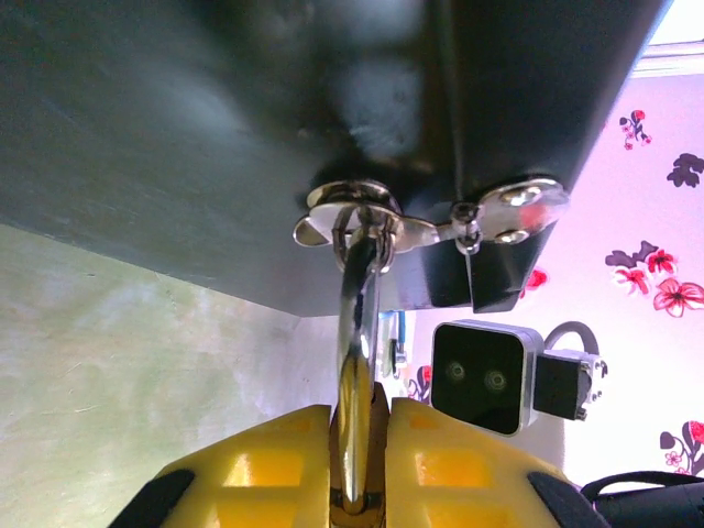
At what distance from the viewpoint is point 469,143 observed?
0.058 metres

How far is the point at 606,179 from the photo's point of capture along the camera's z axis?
68.8cm

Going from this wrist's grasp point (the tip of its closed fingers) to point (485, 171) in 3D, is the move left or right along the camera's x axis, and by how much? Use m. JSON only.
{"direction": "right", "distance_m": 0.019}

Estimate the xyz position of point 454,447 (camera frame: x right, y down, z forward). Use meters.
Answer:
(0.017, 0.030, 0.071)

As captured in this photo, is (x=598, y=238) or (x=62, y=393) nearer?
(x=62, y=393)

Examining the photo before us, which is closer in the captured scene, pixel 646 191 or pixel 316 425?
pixel 316 425

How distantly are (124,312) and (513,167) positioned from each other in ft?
0.369

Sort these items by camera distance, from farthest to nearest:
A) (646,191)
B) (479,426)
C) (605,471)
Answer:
(646,191) > (605,471) > (479,426)

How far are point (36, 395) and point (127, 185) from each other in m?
0.066

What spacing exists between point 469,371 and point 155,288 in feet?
0.419

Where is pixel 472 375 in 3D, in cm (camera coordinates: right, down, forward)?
(5.1, 4.8, 18.3)

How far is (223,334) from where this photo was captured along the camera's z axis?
17.3 cm

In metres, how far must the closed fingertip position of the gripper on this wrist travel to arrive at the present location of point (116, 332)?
0.074

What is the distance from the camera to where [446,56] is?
4.4cm

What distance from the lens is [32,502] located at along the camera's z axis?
0.102 meters

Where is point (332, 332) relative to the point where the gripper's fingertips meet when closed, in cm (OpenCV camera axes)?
(-1.4, 1.8, 20.3)

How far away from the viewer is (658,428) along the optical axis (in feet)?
1.973

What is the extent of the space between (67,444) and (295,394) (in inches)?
5.68

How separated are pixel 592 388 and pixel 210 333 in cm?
15.9

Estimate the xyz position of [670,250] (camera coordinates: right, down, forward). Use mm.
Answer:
(478, -20, 643)

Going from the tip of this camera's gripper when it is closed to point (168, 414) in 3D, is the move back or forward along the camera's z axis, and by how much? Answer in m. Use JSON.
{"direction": "forward", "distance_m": 0.050}

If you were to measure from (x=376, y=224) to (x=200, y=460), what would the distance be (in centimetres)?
4.6

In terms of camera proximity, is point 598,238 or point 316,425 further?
point 598,238

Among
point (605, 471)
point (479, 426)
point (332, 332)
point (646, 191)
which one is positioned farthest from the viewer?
point (646, 191)

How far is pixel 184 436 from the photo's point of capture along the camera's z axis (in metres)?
0.153

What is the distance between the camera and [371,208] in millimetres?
69

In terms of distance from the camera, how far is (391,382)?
50.2cm
